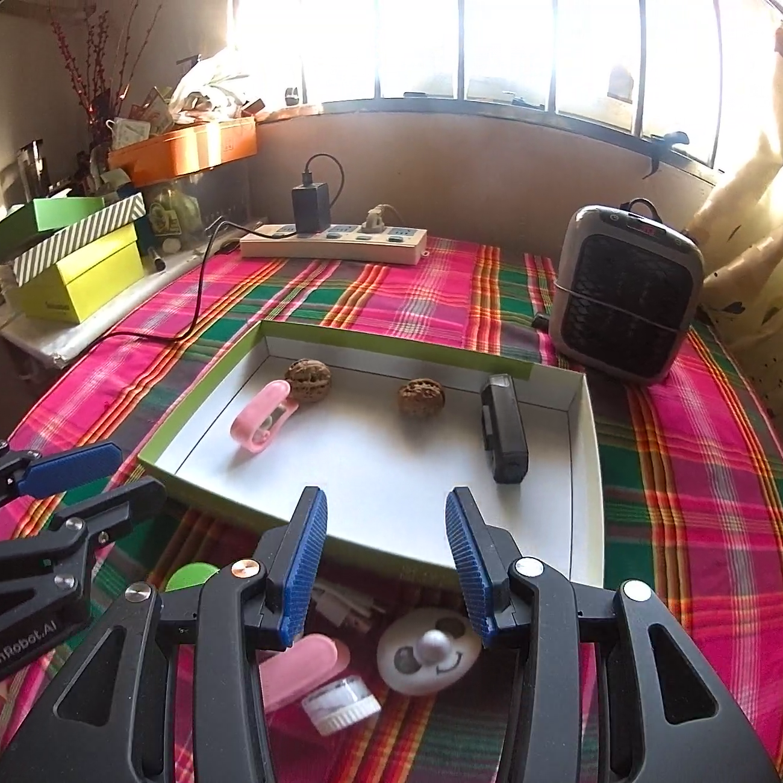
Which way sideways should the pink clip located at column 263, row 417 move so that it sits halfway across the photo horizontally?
right
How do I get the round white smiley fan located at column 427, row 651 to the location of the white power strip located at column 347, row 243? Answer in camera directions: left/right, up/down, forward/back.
61 millimetres left; 295 millimetres up; 307 millimetres forward
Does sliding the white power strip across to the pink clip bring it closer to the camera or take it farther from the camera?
closer
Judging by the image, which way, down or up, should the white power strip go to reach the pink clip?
down
